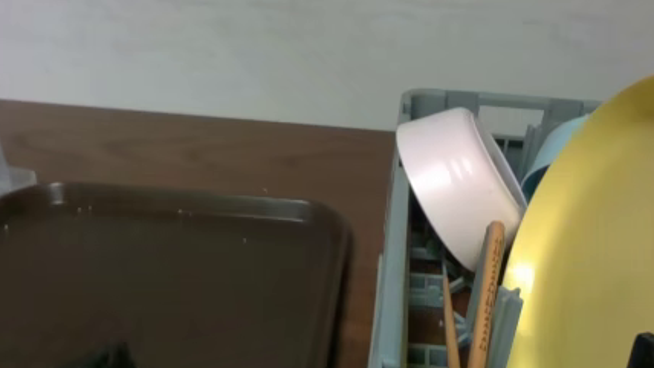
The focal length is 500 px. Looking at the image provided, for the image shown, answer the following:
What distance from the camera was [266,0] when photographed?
560 millimetres

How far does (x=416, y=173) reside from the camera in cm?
29.9

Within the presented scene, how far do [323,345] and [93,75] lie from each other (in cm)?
49.7

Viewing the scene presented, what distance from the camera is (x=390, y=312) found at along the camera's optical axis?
198 mm

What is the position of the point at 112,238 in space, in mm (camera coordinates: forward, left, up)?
(412, 171, -45)

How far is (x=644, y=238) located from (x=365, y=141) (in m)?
0.388

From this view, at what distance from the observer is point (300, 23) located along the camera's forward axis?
0.565 m

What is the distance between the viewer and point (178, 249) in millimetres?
400

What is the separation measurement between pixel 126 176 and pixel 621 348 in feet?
1.477

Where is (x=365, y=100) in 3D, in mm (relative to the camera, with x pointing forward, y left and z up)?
(595, -48, 100)

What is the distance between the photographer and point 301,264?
0.384 meters

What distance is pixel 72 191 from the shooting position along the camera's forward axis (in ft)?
1.509

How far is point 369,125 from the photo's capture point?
0.610 meters

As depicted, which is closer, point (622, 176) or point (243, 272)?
point (622, 176)

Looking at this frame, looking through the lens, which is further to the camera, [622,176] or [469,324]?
[469,324]

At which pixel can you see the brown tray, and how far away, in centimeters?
(116, 293), 35.6 centimeters

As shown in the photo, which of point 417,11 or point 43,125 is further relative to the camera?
point 43,125

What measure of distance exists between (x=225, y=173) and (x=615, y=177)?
366mm
